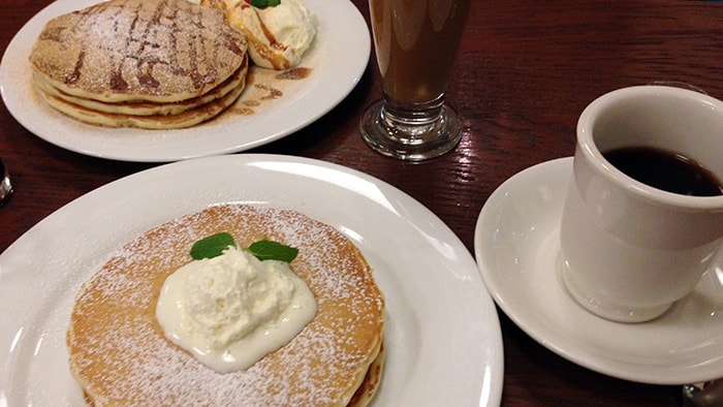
dist the pancake at (143, 110) to the green mint sprig at (255, 248) = 6.3 inches
object width the whipped cream dollop at (232, 308) = 2.7 inches
the green mint sprig at (255, 248) distance from viewpoint = 15.1 inches
